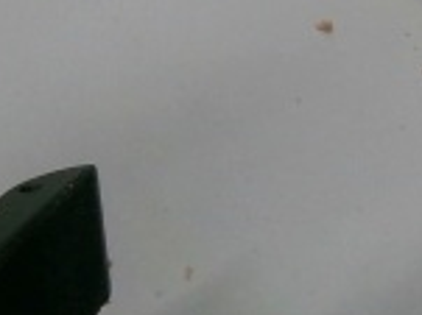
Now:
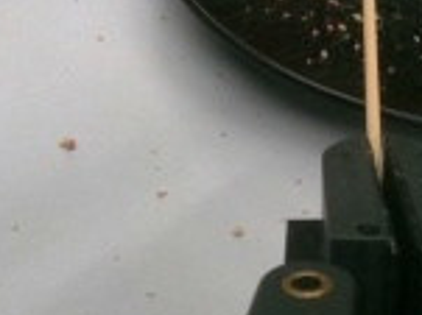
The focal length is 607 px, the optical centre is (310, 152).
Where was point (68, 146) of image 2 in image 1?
[325, 28]
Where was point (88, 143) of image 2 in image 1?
[343, 26]
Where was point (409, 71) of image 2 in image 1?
out of view
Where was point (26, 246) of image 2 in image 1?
[313, 117]
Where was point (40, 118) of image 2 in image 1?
[291, 4]
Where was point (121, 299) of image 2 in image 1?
[417, 164]
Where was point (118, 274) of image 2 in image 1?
[407, 142]
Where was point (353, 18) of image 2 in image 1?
out of view
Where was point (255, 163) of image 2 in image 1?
out of view
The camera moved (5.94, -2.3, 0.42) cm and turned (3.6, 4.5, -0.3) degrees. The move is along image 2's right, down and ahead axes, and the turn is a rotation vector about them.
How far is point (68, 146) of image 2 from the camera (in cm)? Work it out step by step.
Match in image 1: (325, 28)
Lens distortion: small
Corrected for the turn = (325, 28) rotated by (-3.6, -4.5, 0.3) degrees = (278, 67)
Parallax in x = 278 - 68 = 210 px
Pixels from centre = 278 - 310 = -32 px
Depth = (focal length * move right - pixels from centre * move ahead) / parallax = (607 * 5.94 - (-32) * 0.42) / 210 = (3605.58 - (-13.44)) / 210 = 3619.02 / 210 = 17.2 cm
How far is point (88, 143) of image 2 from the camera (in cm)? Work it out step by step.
Match in image 1: (343, 26)
Lens distortion: small
Corrected for the turn = (343, 26) rotated by (-3.6, -4.5, 0.3) degrees = (296, 66)
Parallax in x = 296 - 88 = 208 px
Pixels from centre = 296 - 310 = -14 px
Depth = (focal length * move right - pixels from centre * move ahead) / parallax = (607 * 5.94 - (-14) * 0.42) / 208 = (3605.58 - (-5.88)) / 208 = 3611.46 / 208 = 17.4 cm
